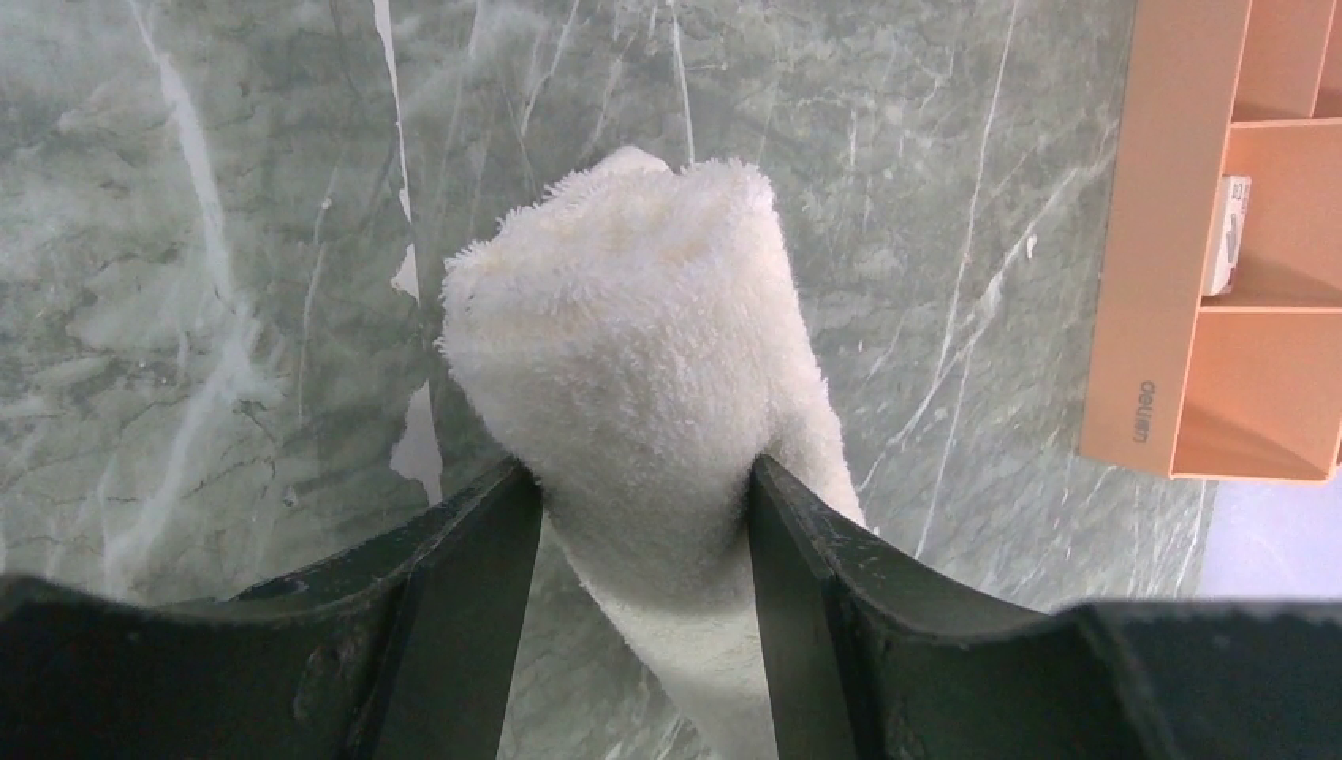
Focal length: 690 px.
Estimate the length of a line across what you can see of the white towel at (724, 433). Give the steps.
Physical size ≈ 6.6 cm
Opposite edges: (559, 537), (821, 373)
Size in the image = √((821 - 559)² + (537 - 373)²) = 309 px
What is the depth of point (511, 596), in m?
0.119
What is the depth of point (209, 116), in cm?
11.6
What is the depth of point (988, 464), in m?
0.303
